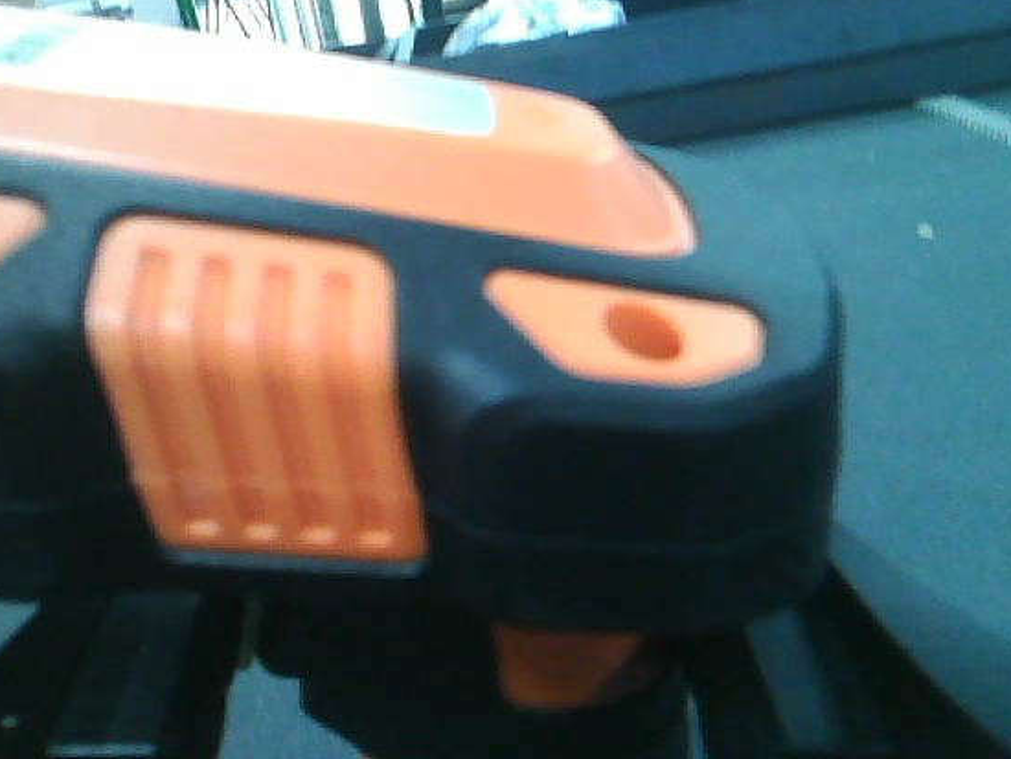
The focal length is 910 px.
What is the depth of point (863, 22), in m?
0.636
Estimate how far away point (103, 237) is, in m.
0.062
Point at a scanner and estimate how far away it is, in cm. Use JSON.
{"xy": [296, 375], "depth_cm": 6.0}
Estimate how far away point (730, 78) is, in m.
0.651
